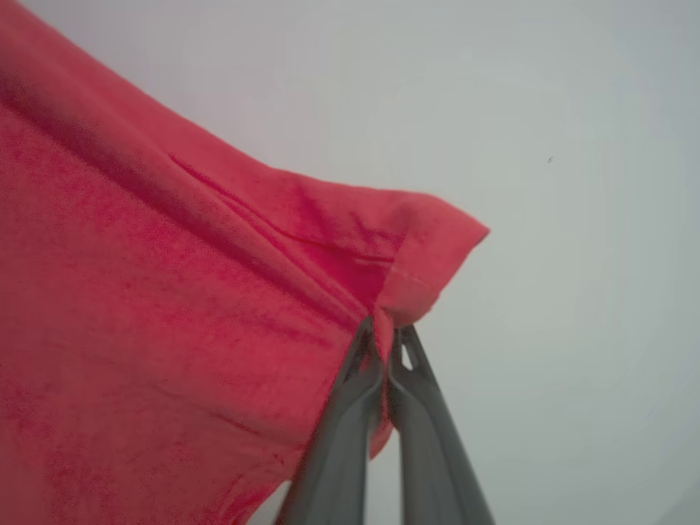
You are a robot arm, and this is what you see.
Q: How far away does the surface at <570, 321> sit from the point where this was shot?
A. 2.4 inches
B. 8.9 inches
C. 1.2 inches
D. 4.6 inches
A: B
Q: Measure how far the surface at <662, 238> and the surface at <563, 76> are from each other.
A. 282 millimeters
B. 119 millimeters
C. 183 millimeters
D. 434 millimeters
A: B
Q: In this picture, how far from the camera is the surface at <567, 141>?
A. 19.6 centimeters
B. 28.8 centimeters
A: A
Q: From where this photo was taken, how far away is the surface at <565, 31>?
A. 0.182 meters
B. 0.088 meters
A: A
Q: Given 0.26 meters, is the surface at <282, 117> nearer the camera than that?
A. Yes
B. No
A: A
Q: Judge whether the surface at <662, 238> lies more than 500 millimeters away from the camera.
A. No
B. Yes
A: A
